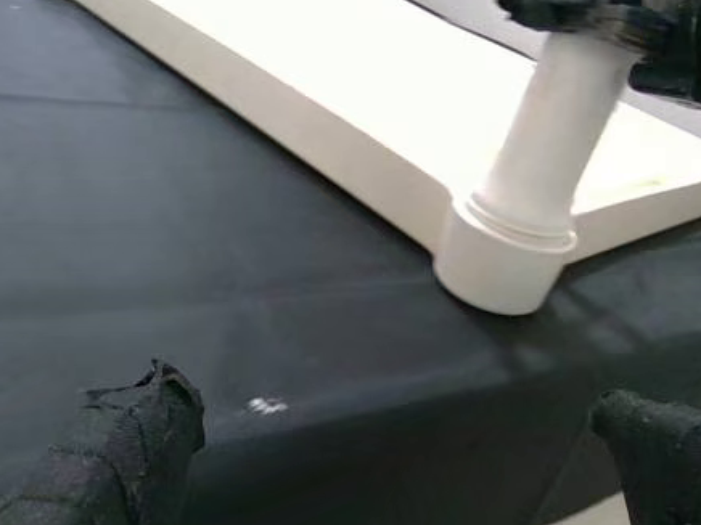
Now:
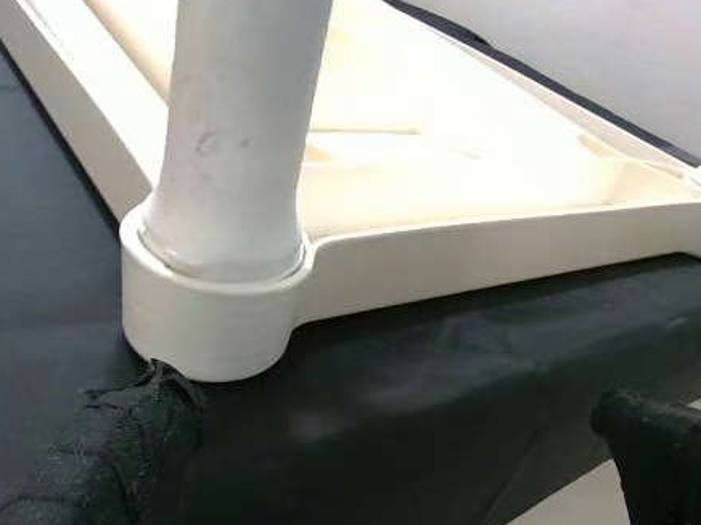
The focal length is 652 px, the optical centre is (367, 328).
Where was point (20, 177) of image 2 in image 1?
[135, 178]
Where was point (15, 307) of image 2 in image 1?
[141, 281]
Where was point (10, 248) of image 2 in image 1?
[133, 235]
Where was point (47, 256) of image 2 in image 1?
[163, 242]
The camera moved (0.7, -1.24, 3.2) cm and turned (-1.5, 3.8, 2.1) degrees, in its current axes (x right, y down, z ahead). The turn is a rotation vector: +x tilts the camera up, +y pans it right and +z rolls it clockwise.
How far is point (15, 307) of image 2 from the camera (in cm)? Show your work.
Match in image 1: (141, 281)
Lens distortion: small
Corrected for the turn = (141, 281) rotated by (1.5, -3.8, -2.1) degrees = (89, 272)
Parallax in x = 89 - 15 = 74 px
Pixels from centre = 89 - 367 = -278 px
Depth = (focal length * move right - pixels from centre * move ahead) / parallax = (652 * 0.7 - (-278) * 3.2) / 74 = (456.4 - (-889.6)) / 74 = 1346 / 74 = 18.2 cm
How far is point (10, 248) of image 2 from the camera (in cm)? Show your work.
Match in image 1: (133, 235)
Lens distortion: small
Corrected for the turn = (133, 235) rotated by (1.5, -3.8, -2.1) degrees = (78, 224)
Parallax in x = 78 - 10 = 68 px
Pixels from centre = 78 - 367 = -289 px
Depth = (focal length * move right - pixels from centre * move ahead) / parallax = (652 * 0.7 - (-289) * 3.2) / 68 = (456.4 - (-924.8)) / 68 = 1381.2 / 68 = 20.3 cm
